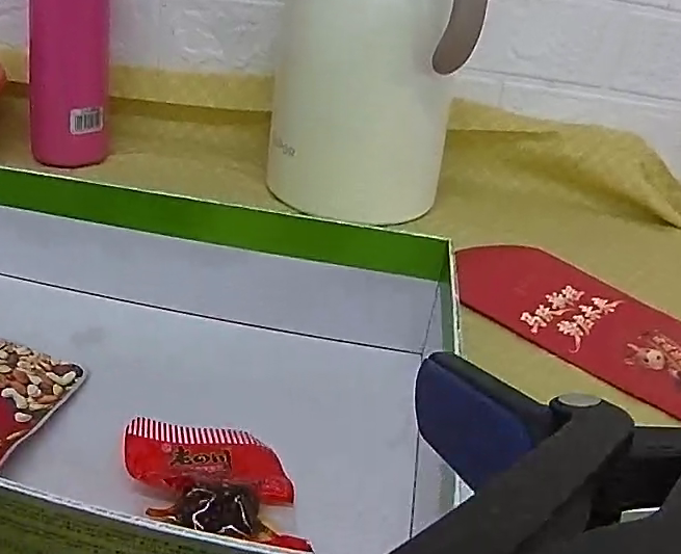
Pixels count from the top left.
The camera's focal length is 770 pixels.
Depth reading at point [341, 452]? Answer: 34.1 cm.
If you measured straight from point [179, 396] to point [649, 230] with a ruler, what would you get? Answer: They're about 42.2 cm apart.
Tell me the distance from the viewpoint to point [502, 252]. Answer: Roughly 53.4 cm.
From this vantage point, how far off is point [72, 365]? Answer: 35.5 cm.
Say whether point [519, 31] sits closer to the lens than point [179, 396] does. Answer: no
